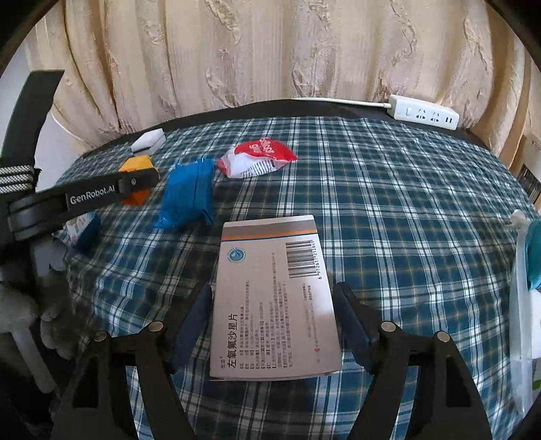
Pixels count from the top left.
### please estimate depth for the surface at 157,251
Around 159 mm.

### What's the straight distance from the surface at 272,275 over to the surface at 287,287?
Around 11 mm.

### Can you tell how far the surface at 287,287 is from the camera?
Around 107 mm.

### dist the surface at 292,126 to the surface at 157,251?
Around 250 mm.

